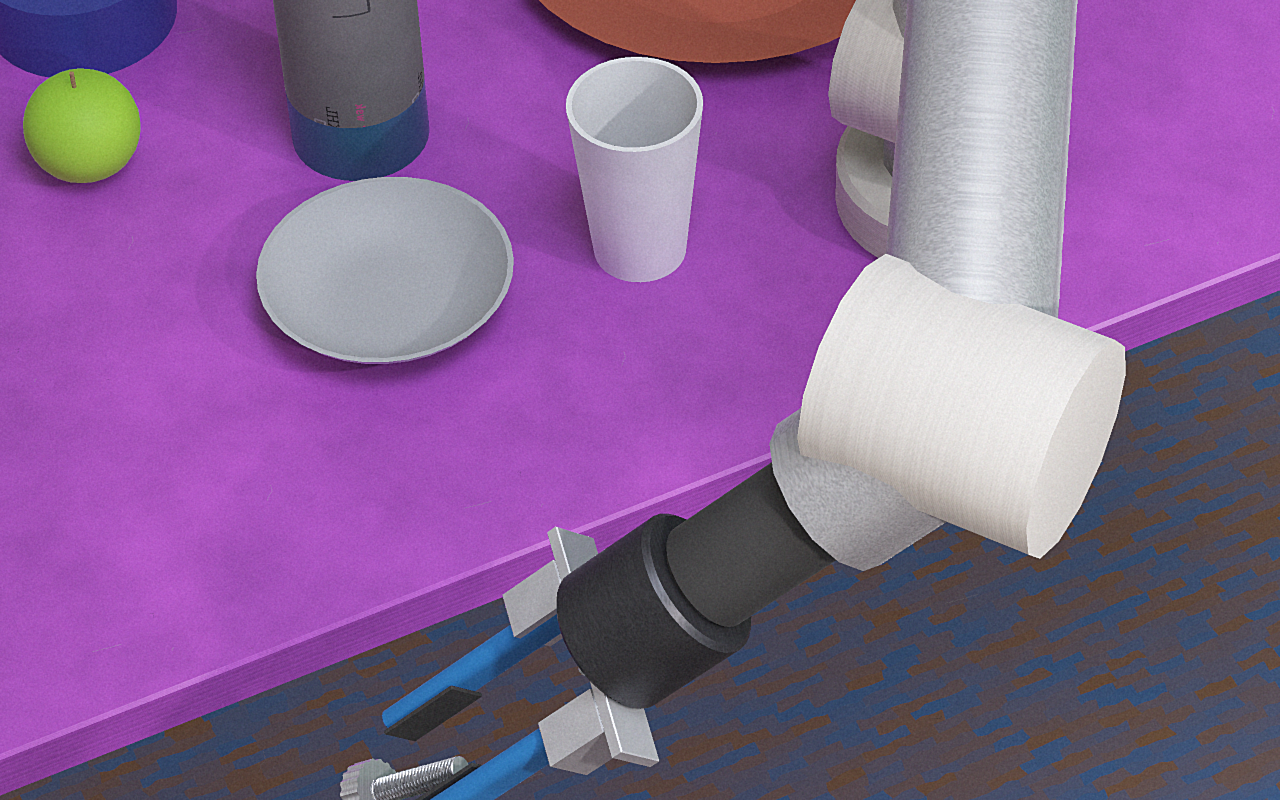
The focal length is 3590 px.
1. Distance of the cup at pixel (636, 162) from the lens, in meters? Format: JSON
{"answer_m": 1.82}
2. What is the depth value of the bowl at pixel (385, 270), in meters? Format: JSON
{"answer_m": 1.91}
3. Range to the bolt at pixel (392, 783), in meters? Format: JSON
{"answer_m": 1.54}
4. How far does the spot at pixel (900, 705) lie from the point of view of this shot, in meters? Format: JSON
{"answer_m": 2.75}
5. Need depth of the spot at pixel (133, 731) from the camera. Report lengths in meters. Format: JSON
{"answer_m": 1.74}
